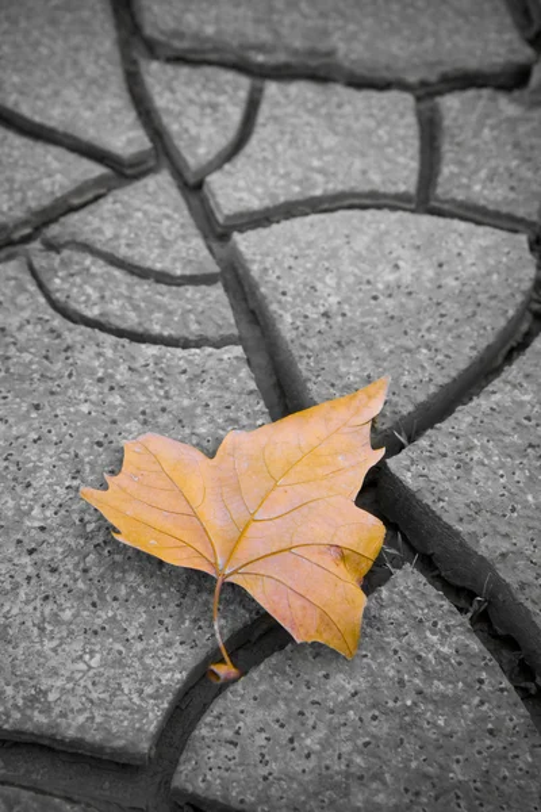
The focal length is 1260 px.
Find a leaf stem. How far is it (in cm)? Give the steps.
Location: (215, 623)
Edge pixels: (219, 575), (230, 667)
Size in pixels = √((230 − 219)² + (667 − 575)²) = 93 px
Physical size ≈ 3.9 cm
Distance from the camera = focal length × physical size ÷ size in pixels = 1260 × 3.9 ÷ 93 = 52.8 cm
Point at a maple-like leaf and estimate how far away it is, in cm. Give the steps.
Location: (263, 514)
Edge pixels: (81, 490), (382, 533)
Size in pixels = √((382 − 81)² + (533 − 490)²) = 304 px
Physical size ≈ 13.2 cm
Distance from the camera = focal length × physical size ÷ size in pixels = 1260 × 13.2 ÷ 304 = 54.7 cm
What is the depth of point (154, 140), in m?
0.720
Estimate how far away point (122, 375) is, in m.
0.623
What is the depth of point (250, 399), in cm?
61.9
